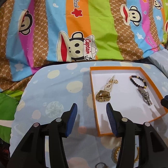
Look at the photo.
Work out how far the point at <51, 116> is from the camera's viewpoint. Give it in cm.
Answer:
17 cm
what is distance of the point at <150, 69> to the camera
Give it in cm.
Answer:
29 cm
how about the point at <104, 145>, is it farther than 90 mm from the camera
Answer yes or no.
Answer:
yes
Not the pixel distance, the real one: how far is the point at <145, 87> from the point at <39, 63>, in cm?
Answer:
51 cm
